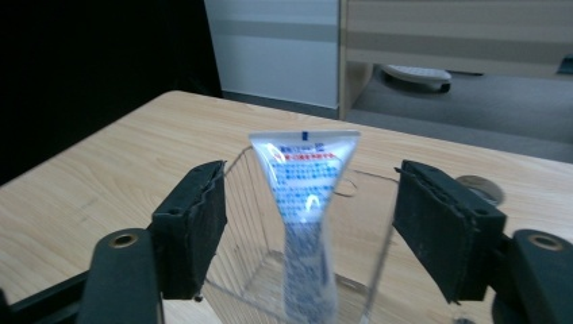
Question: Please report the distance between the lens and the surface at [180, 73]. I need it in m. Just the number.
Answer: 1.371

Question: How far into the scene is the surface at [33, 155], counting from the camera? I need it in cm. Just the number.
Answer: 94.8

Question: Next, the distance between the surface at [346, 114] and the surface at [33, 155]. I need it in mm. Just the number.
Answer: 1230

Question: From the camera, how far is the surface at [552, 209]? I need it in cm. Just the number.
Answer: 28.8

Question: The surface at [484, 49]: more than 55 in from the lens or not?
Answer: Nope.

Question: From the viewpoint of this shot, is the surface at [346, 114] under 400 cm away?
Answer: Yep.

